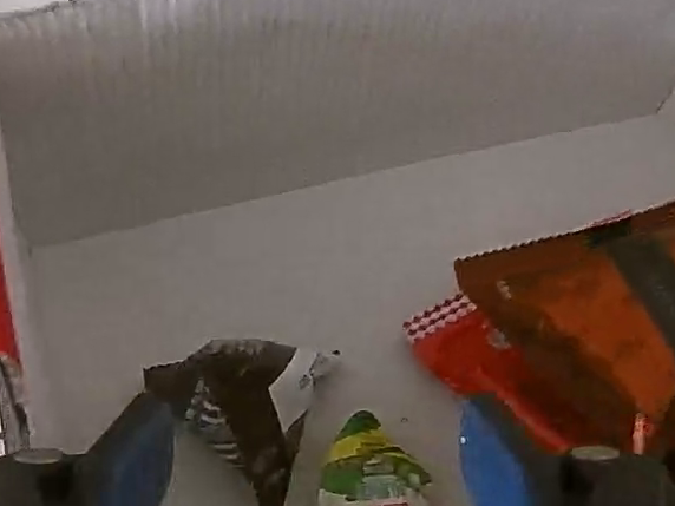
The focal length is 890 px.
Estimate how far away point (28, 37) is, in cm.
22.9
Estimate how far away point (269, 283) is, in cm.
31.2
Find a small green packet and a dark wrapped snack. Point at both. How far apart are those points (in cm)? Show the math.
Small green packet: pixel (374, 497), depth ~ 25.8 cm
Dark wrapped snack: pixel (237, 401), depth ~ 24.7 cm
Gap in the image plane ~ 5.1 cm
Depth gap = 25.8 - 24.7 = 1.1 cm
Total distance = sqrt(gap in the image plane**2 + depth gap**2) = sqrt(5.1**2 + 1.1**2) = 5.2 cm
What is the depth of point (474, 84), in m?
0.31
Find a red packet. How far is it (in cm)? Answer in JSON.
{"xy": [432, 330], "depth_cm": 29.6}
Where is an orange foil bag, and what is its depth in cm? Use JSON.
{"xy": [623, 330], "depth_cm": 22.9}
